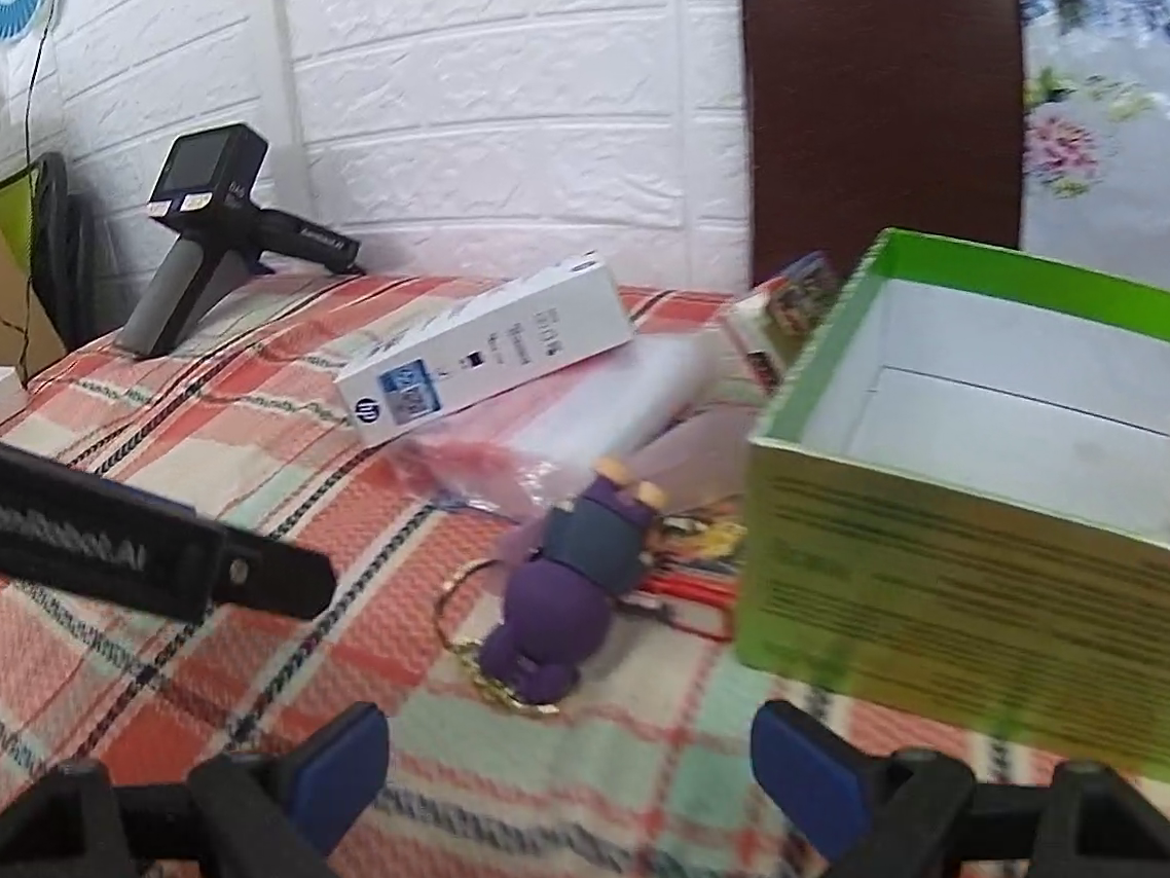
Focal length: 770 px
**what length is the purple toy
Roughly is fine. Spell it out.**
Sixty-one millimetres.

**Does the purple toy fit in 50 millimetres of space side to side? (yes/no)**
Yes.

